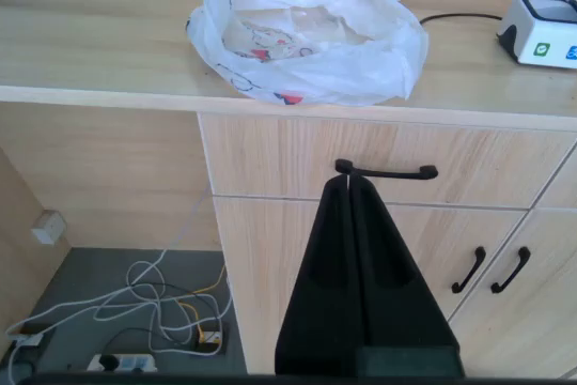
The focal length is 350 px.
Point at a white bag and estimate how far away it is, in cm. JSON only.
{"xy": [339, 64], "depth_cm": 31.1}
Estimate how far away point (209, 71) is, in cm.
40.6
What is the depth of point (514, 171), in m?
0.447
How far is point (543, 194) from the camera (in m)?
0.475
